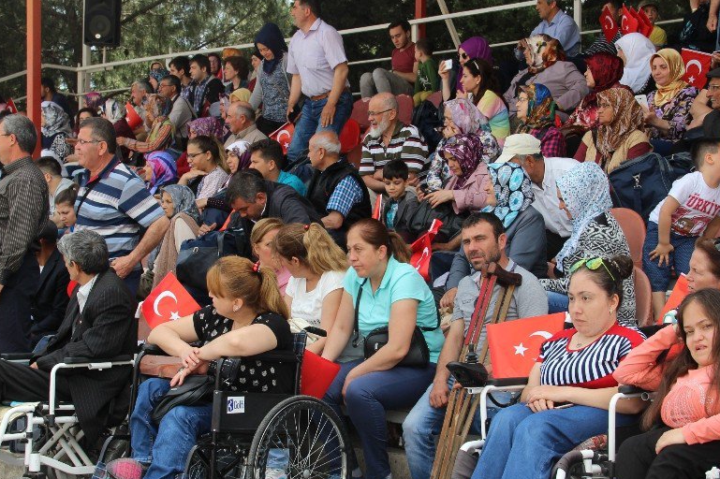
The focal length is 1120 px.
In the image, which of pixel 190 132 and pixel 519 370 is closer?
pixel 519 370

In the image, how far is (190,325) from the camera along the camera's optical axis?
5.48 meters

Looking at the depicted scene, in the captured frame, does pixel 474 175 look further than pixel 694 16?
No

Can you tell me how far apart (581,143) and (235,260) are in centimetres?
349

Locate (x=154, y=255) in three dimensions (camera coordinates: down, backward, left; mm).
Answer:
(124, -8456, 1559)

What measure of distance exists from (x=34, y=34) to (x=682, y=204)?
213 inches

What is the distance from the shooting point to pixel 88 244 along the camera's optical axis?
584 cm

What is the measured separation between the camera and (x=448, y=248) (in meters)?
7.10

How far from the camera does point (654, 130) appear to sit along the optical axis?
8032 mm

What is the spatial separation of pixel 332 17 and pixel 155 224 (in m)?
10.9

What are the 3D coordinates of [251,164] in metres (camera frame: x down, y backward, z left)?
(-0.56, -8.32, 0.81)

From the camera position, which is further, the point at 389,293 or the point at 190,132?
the point at 190,132

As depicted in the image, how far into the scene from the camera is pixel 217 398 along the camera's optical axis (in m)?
4.77

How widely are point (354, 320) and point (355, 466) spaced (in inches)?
30.2

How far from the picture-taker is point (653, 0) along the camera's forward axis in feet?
50.7

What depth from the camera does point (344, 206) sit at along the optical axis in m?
7.60

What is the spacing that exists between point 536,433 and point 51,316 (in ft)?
12.1

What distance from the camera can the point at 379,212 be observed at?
7826 millimetres

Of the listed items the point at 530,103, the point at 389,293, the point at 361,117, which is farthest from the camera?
the point at 361,117

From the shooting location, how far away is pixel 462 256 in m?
6.22

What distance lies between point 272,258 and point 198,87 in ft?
20.7

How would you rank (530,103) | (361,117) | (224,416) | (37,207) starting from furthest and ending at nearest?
1. (361,117)
2. (530,103)
3. (37,207)
4. (224,416)

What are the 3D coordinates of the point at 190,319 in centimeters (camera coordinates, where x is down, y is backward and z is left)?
(39, -550, 84)
